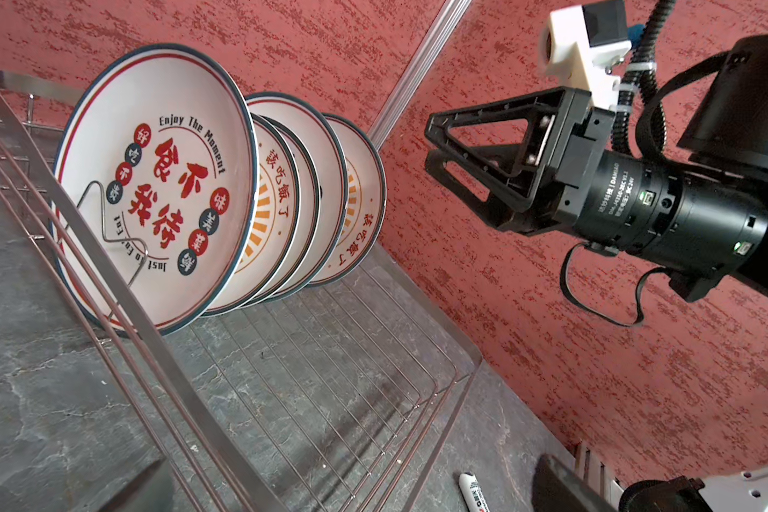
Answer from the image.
> how far till the fingertips are even with the dish rack at (330,386)
In inches, please. Roughly is fine. Write numbers in words.
Ten inches
> From the tips of the fingers, how far forward along the approach axis is the red-character plate at (366,173)? In inches, please. Roughly is fine. Write numbers in words.
Fourteen inches
> Within 2 inches, is the end effector aimed at the red-character plate at (366,173)?
Yes
> Does the end effector need a leftward or rightward shift to align with the dish rack at (330,386)?
Left
